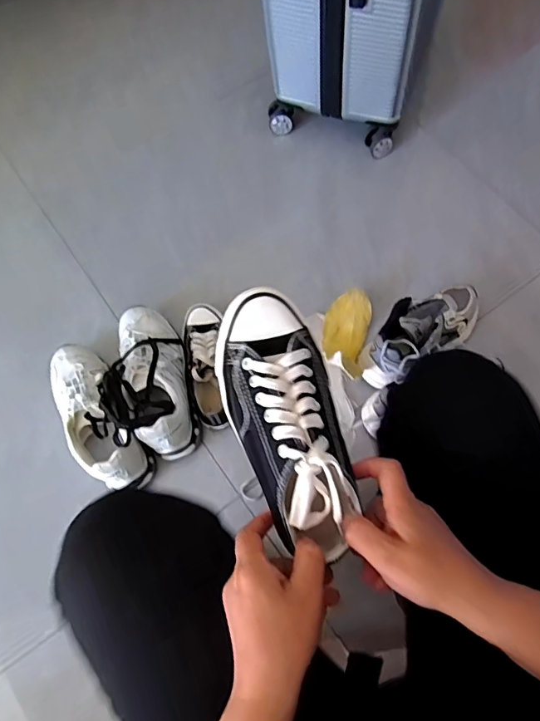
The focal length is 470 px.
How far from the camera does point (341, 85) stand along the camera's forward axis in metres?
1.007

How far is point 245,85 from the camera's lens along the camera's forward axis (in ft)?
4.094

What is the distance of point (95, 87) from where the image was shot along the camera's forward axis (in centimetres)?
127.0

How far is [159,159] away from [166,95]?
0.200 metres

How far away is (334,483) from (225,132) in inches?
41.68

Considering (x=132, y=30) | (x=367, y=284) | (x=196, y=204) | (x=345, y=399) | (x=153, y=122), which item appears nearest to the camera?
(x=345, y=399)

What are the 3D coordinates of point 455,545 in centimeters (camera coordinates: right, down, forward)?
(13.4, 13.3, 32.2)

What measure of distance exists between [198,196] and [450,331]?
0.624 m

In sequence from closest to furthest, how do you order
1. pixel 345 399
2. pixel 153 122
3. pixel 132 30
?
1. pixel 345 399
2. pixel 153 122
3. pixel 132 30

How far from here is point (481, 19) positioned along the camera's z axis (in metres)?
1.475

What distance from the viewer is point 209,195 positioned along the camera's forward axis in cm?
109.8

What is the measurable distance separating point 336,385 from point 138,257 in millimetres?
509

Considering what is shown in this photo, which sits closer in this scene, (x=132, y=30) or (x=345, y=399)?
(x=345, y=399)

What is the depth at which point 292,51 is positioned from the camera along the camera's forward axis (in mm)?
978

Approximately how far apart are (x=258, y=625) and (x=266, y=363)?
197mm

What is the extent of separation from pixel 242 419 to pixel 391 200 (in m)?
0.820

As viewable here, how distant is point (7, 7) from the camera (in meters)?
1.412

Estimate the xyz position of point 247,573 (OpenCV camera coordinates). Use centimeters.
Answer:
(-1.5, 14.9, 32.1)

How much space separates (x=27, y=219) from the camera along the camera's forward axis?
3.643 ft

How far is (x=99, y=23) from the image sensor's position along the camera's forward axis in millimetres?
1413

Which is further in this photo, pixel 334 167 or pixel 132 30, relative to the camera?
pixel 132 30

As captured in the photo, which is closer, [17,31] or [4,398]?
[4,398]

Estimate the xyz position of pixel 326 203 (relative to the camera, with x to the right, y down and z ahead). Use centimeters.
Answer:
(13.1, -34.4, 108.1)
